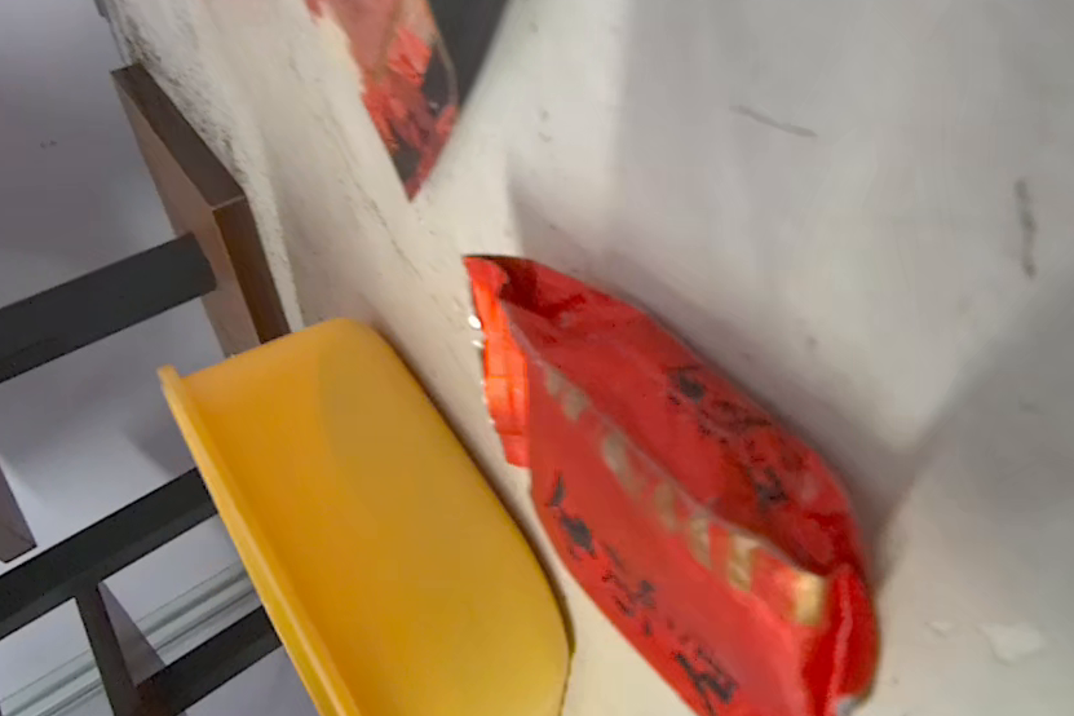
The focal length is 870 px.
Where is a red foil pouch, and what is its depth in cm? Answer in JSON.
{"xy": [689, 507], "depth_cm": 12.1}
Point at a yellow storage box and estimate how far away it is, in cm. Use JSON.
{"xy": [406, 593], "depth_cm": 22.5}
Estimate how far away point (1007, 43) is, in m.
0.081
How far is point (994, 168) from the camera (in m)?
0.087
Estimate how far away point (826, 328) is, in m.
0.117
